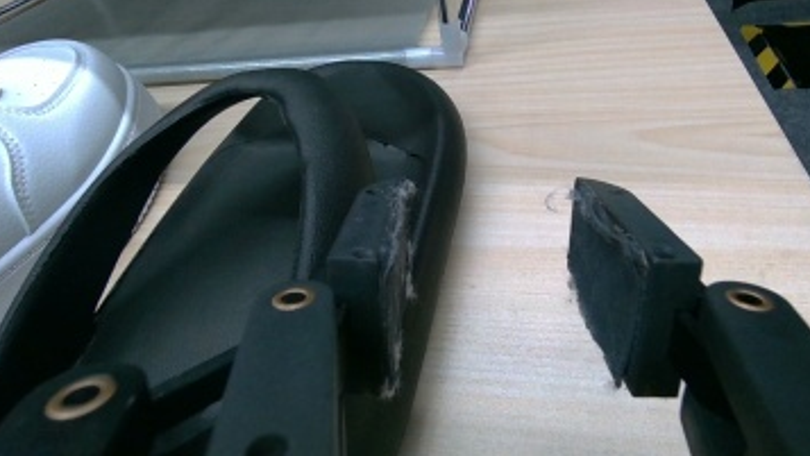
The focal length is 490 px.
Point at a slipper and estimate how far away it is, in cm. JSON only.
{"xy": [311, 214], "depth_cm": 10.7}
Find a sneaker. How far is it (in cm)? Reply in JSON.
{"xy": [60, 107], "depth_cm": 20.7}
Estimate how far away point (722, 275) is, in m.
0.160
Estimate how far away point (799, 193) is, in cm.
18.0
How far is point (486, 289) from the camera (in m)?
0.169
